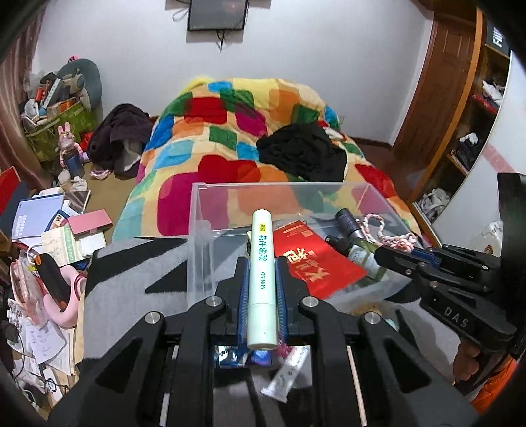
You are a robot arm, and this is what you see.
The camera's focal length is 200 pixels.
The depth of the pale green tube at (262, 328) is 8 cm.
